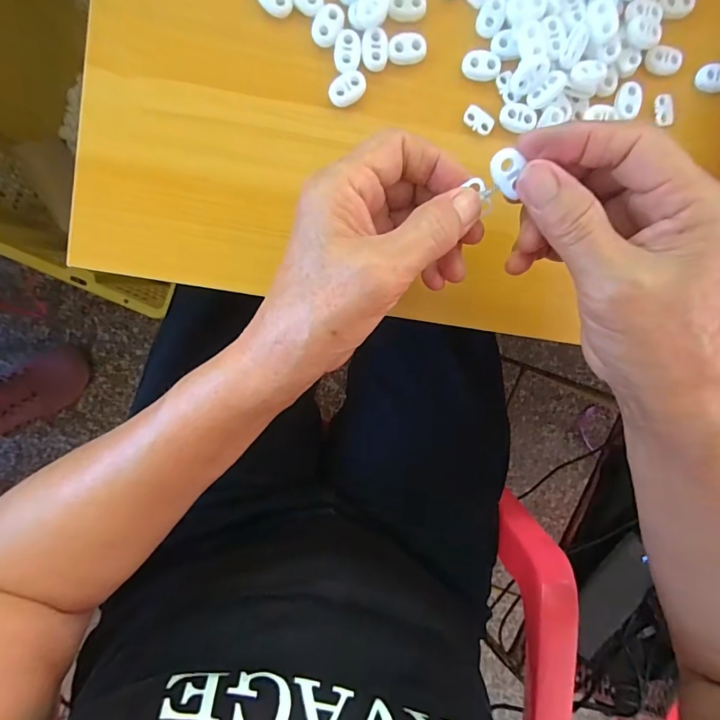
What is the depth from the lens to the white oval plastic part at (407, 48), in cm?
24.5
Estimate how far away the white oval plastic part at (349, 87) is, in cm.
24.5
